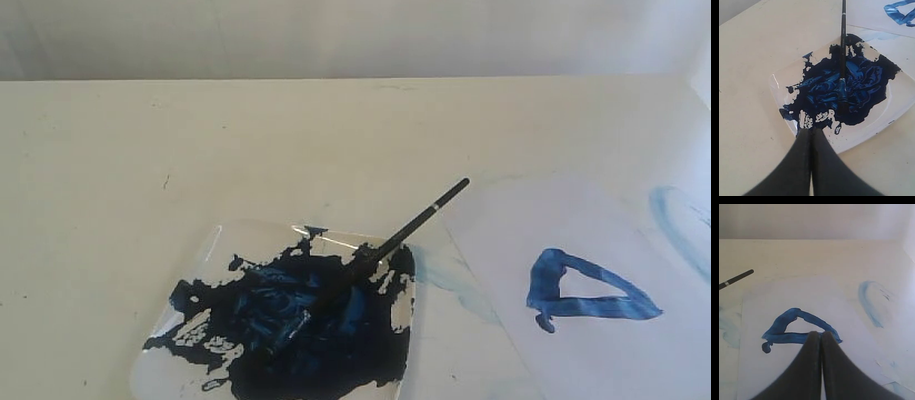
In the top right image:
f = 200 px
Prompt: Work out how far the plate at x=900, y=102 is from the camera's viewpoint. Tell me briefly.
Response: It's roughly 37.2 cm from the lens.

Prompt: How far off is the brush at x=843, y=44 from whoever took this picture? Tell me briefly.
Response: Depth: 47.3 cm.

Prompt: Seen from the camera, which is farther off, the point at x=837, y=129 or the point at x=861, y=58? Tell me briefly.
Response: The point at x=861, y=58.

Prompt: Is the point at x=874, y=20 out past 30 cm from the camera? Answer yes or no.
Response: Yes.

